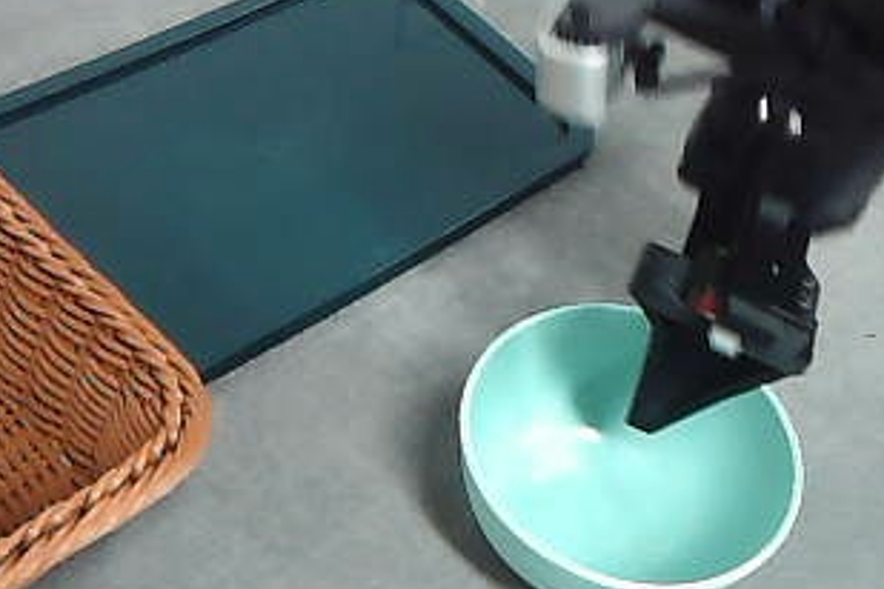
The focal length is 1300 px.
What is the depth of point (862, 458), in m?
0.529
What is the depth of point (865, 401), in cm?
54.6
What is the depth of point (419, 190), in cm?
56.3
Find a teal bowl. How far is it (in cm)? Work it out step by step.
Location: (622, 518)
Edge pixels: (469, 375), (762, 559)
Size in the image = sqrt((762 - 469)^2 + (559 - 375)^2) = 346 px
Actual size ≈ 11.8 cm
Depth = focal length * actual size / size in the image = 1300 * 11.8 / 346 = 44.3 cm
